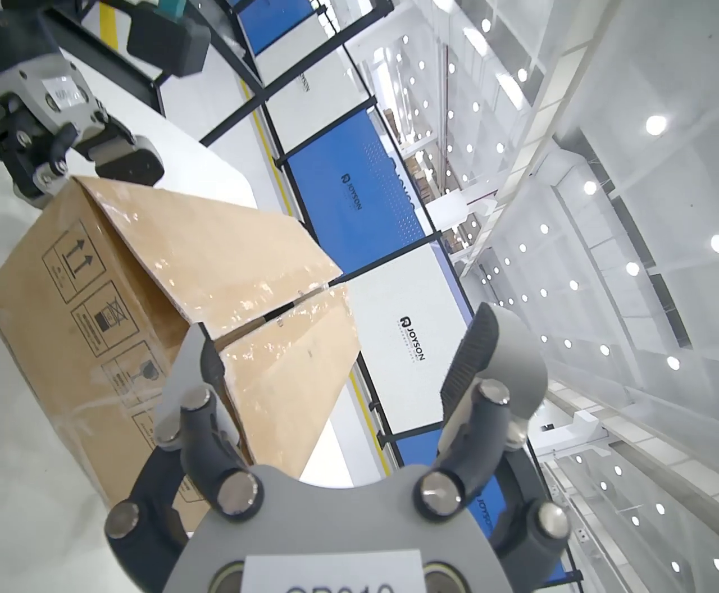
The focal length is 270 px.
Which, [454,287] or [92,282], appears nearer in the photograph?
[92,282]

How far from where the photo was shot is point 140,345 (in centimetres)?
15.6

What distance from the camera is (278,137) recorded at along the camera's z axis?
2820mm

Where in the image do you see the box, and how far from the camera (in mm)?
[83, 315], 162 mm

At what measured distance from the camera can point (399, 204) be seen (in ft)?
7.890

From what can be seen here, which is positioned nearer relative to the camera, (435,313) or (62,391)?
(62,391)

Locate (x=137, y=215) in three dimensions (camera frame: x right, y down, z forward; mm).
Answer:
(-130, -52, 160)

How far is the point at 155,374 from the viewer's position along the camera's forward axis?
0.159 meters

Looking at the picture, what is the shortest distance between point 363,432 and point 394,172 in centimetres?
221.6

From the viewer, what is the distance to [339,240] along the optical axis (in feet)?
8.554

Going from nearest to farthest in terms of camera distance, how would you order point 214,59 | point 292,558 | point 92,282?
1. point 292,558
2. point 92,282
3. point 214,59

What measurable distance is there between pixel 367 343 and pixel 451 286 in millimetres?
892

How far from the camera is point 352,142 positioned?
2555 mm

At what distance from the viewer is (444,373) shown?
2266 millimetres

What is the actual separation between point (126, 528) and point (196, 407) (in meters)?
0.030

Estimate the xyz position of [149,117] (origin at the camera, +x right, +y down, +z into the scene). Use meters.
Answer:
(-0.351, -0.321, 0.440)

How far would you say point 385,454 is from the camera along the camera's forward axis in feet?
7.724

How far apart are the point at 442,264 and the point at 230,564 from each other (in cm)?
239.6
